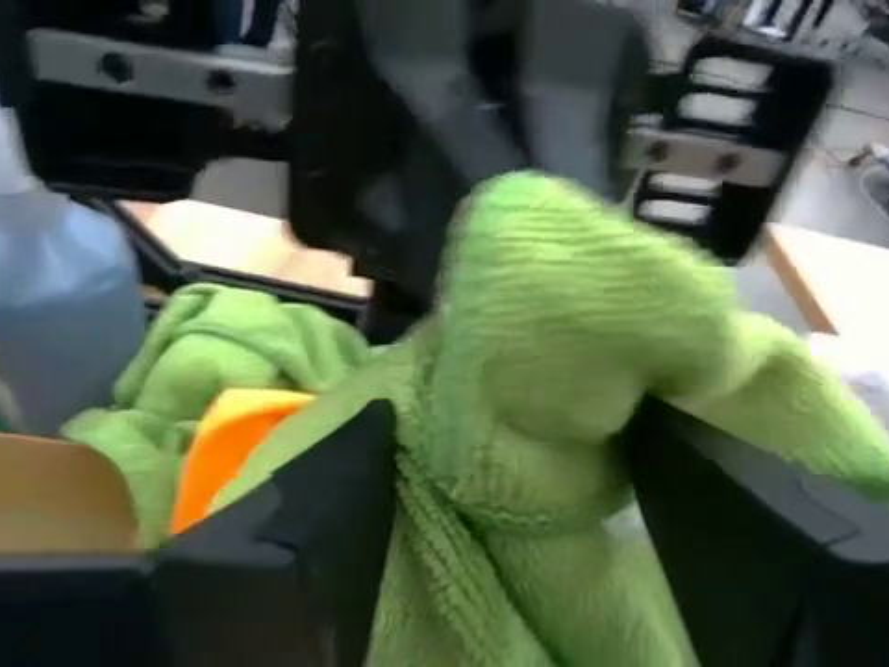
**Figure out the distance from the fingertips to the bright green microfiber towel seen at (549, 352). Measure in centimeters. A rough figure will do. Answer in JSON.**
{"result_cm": 3}

